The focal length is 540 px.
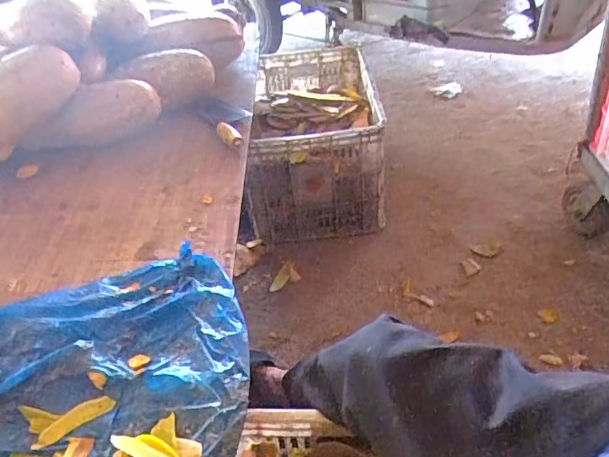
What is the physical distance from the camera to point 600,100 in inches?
44.41

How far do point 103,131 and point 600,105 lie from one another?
3.342 feet

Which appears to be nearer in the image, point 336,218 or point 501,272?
point 501,272

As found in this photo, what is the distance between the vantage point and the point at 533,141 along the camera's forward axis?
1664 millimetres

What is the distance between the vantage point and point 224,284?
749mm

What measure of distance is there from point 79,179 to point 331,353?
66.6 cm

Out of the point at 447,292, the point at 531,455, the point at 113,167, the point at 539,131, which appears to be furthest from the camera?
the point at 539,131

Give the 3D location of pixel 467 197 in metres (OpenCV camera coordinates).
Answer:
(0.438, -0.084, 1.451)

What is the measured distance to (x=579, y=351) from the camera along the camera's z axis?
1.042 m

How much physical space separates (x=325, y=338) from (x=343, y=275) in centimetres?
16.0

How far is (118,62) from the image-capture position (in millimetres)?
1161

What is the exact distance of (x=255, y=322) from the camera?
3.815 feet

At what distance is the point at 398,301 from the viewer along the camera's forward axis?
3.923 ft

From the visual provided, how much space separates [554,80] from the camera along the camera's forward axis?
6.387ft

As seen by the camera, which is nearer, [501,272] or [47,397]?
[47,397]

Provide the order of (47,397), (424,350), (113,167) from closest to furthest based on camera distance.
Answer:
(424,350) → (47,397) → (113,167)

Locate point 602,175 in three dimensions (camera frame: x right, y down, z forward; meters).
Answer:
(0.634, -0.112, 1.149)

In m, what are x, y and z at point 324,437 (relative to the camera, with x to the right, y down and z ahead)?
(0.025, 0.260, 0.672)

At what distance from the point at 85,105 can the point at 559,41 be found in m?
1.420

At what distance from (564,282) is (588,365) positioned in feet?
0.669

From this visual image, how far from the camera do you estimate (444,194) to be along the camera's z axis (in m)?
1.446

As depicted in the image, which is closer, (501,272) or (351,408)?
(351,408)

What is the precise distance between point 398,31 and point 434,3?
0.223 m
